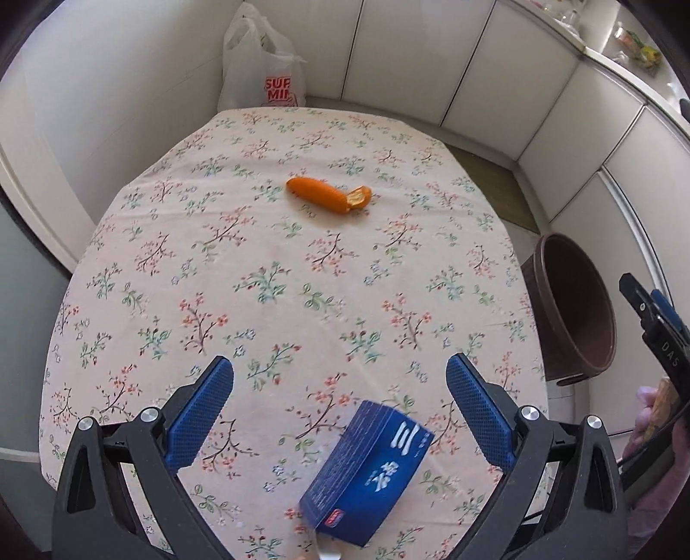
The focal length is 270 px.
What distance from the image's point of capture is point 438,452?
0.202 metres

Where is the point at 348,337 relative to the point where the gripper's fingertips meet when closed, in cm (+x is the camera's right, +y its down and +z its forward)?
(0.8, 1.4, 11.4)

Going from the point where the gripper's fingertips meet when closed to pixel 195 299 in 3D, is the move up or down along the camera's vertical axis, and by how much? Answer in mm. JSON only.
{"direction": "up", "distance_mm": 21}

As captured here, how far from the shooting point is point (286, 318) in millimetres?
243

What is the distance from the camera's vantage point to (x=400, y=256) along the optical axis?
0.977ft

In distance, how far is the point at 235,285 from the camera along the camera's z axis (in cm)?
24.9

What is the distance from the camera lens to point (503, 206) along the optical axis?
0.831 meters

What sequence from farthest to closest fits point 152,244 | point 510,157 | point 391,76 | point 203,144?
point 510,157 → point 391,76 → point 203,144 → point 152,244

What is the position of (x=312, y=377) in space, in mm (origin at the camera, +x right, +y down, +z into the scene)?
(-24, 80, 222)

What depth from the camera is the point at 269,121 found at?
39.9cm

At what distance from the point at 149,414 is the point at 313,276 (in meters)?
0.217

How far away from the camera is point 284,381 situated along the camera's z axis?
21.7 cm

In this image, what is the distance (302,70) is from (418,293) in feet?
3.021

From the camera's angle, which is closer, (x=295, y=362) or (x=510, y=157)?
(x=295, y=362)

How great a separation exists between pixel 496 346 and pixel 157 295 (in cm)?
37.7

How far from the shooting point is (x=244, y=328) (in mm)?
231

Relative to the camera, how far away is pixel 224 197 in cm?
30.0

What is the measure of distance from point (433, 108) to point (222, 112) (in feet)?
2.590

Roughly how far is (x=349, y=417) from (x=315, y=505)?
0.086m

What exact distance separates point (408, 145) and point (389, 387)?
407 mm

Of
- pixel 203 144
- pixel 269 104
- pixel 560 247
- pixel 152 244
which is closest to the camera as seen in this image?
pixel 152 244

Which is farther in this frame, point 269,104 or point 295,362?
point 269,104

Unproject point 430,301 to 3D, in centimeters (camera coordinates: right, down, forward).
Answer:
(9.8, 1.8, 27.7)

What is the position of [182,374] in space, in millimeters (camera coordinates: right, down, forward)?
(-141, 80, 200)

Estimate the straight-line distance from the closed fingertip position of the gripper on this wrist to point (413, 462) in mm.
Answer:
105

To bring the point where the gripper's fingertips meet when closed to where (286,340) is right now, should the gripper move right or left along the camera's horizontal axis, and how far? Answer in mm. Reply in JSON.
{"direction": "left", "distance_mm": 47}

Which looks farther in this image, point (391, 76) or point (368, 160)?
point (391, 76)
